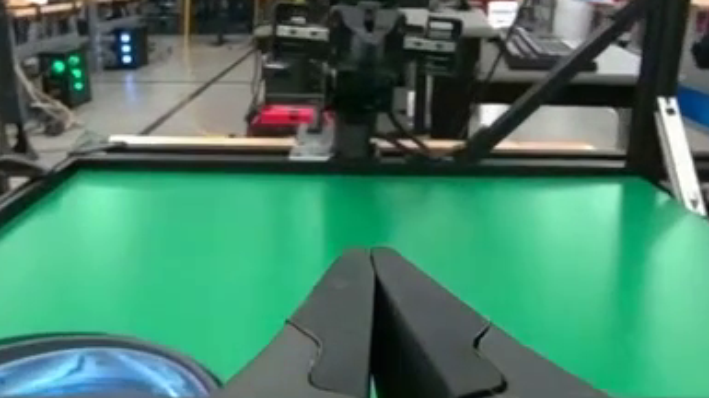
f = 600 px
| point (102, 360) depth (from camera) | 32 cm. |
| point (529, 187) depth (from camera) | 72 cm. |
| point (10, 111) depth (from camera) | 337 cm. |
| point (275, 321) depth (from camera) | 43 cm. |
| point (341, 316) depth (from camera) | 8 cm. |
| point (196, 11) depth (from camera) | 534 cm. |
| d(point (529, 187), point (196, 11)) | 520 cm. |
